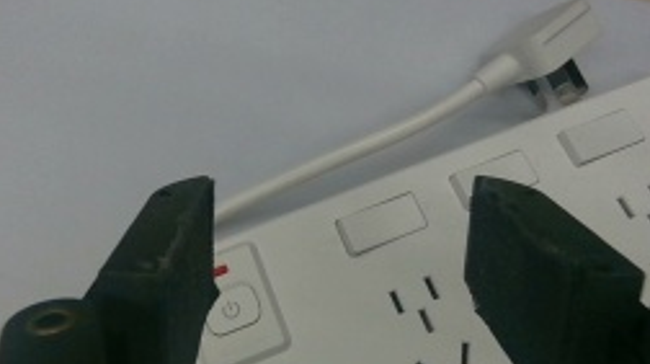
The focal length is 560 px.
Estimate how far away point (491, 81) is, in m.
0.211
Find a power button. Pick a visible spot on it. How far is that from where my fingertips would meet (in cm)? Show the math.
Where the fingertips would meet: pixel (334, 218), depth ~ 11.2 cm
Power button: pixel (236, 311), depth ~ 18.3 cm
Ahead = object depth - fingertip depth = 18.3 - 11.2 = 7.1 cm
Right of the fingertips ~ -2.7 cm
Down from the fingertips ~ 3.5 cm
Straight-line distance = sqrt(ahead**2 + right**2 + down**2) = sqrt(7.1**2 + (-2.7)**2 + 3.5**2) = 8.4 cm
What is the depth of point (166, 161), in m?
0.233
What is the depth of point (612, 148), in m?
0.198
